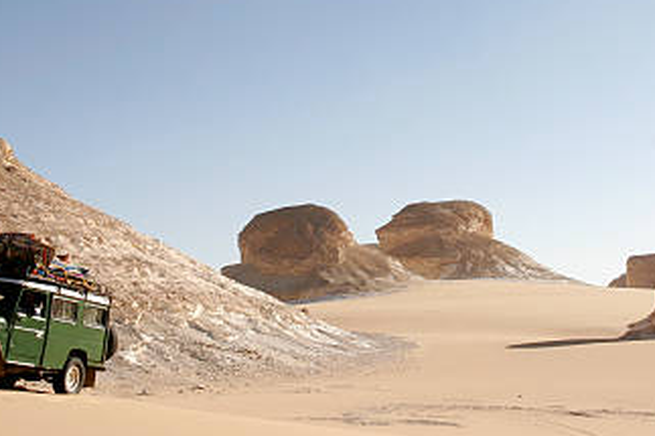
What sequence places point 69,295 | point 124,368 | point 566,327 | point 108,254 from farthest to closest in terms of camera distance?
point 566,327 → point 108,254 → point 124,368 → point 69,295

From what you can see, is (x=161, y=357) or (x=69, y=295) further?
(x=161, y=357)

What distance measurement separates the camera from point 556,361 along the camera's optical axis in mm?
29695

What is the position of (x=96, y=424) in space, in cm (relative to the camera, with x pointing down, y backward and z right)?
(264, -1113, -297)

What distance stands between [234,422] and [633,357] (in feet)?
68.5

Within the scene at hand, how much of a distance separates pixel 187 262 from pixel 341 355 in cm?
674

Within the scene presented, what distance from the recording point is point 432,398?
833 inches

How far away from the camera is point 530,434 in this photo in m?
16.0

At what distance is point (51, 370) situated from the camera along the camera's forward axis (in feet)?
52.1

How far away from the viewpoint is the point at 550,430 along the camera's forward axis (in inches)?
657

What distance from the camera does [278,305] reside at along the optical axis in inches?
1334

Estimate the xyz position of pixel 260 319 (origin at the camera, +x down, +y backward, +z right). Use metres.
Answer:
(3.52, -30.44, -2.37)

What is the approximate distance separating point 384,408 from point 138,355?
26.0 ft

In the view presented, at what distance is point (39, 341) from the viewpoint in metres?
15.4

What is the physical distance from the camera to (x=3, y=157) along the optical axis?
33064 mm

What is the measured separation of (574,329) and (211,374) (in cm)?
2927

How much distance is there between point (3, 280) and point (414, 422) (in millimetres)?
8095

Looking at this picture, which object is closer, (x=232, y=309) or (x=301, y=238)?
(x=232, y=309)

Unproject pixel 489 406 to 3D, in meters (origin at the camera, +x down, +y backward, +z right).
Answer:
(4.15, -19.71, 3.57)

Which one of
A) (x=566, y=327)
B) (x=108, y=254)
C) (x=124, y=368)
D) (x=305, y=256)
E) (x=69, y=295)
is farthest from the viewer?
(x=305, y=256)

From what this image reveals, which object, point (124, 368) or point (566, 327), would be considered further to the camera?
point (566, 327)

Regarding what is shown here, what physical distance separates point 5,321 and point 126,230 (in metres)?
17.7

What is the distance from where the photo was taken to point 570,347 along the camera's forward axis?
33539mm
